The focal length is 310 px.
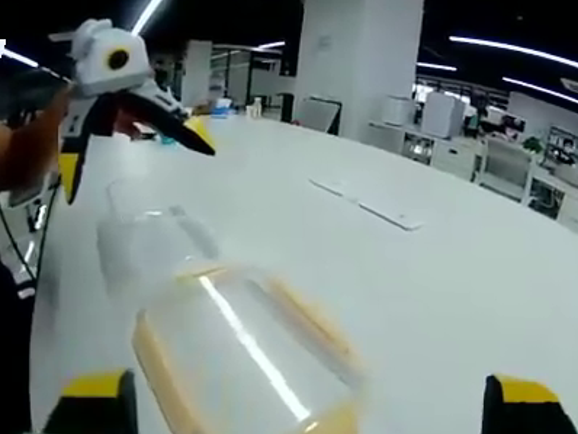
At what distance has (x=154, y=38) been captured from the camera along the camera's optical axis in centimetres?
554.7

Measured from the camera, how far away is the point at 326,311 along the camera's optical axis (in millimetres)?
303

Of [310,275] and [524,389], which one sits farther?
[310,275]

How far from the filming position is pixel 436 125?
7.662ft

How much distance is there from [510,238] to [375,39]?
118.43 inches

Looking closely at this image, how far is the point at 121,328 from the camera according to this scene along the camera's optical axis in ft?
0.82

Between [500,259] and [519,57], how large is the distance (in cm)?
593.5

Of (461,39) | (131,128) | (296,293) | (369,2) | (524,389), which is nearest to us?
(524,389)

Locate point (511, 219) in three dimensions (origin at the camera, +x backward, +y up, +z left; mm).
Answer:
(-631, 7, -563)

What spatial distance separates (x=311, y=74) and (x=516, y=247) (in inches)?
131.49

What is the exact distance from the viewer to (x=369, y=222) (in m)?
0.52

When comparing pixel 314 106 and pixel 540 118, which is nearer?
pixel 314 106

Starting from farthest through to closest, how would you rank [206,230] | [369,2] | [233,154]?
1. [369,2]
2. [233,154]
3. [206,230]

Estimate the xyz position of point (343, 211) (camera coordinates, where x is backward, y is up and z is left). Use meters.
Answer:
(-0.560, 0.011, -0.100)

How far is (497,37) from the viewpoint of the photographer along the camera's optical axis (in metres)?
3.29

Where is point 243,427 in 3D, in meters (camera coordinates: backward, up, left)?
(-0.175, -0.145, 0.034)

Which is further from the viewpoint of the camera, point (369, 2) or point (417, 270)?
point (369, 2)

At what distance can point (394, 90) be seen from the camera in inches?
124.75

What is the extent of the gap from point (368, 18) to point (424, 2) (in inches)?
57.58

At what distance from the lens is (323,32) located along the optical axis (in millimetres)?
3056

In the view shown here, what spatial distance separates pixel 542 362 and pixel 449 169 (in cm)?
229.4

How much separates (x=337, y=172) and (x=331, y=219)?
1.077ft

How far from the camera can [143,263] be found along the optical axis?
357mm
